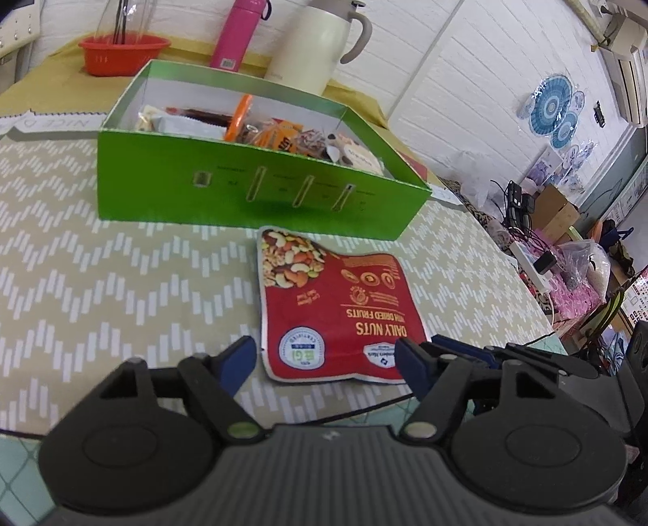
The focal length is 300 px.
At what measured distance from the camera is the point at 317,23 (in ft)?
1.406

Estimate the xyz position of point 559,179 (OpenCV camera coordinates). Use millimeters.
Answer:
(1269, -502, 1290)

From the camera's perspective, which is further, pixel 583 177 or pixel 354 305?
pixel 583 177

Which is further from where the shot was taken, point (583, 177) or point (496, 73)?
point (583, 177)

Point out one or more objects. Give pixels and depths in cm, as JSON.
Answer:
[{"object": "green box", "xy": [251, 194], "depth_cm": 20.0}]

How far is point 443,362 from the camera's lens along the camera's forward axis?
0.100 metres

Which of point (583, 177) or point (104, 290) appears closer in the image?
point (104, 290)

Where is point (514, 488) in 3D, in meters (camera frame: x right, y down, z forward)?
(0.033, 0.040, 0.036)

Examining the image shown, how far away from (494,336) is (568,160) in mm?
1570

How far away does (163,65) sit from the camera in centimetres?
24.0

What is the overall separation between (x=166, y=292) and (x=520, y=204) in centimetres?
123.5

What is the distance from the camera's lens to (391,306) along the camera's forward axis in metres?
0.218

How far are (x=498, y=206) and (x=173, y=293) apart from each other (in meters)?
1.063

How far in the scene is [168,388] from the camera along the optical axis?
8.1 cm

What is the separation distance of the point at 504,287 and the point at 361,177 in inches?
11.28

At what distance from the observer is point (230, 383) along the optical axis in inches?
4.09

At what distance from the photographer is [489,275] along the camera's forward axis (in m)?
0.381

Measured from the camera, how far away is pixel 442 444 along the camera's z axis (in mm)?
56
